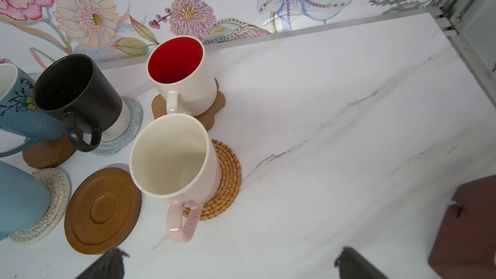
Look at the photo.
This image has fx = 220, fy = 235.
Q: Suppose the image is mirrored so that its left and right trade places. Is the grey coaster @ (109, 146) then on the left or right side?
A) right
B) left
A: A
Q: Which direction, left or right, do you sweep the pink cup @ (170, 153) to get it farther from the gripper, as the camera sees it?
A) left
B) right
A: A
